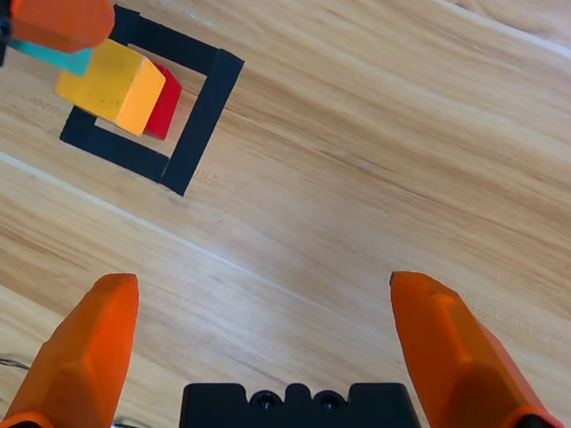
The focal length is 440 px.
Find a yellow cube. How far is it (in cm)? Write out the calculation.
Location: (119, 89)
Edge pixels: (96, 114), (127, 48)
Span in pixels = √((127 − 96)² + (114 − 48)²) = 73 px
Physical span ≈ 3.8 cm
Distance = focal length × physical span / span in pixels = 440 × 3.8 / 73 = 22.9 cm
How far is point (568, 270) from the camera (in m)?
0.29
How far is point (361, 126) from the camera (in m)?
0.30
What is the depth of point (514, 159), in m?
0.29
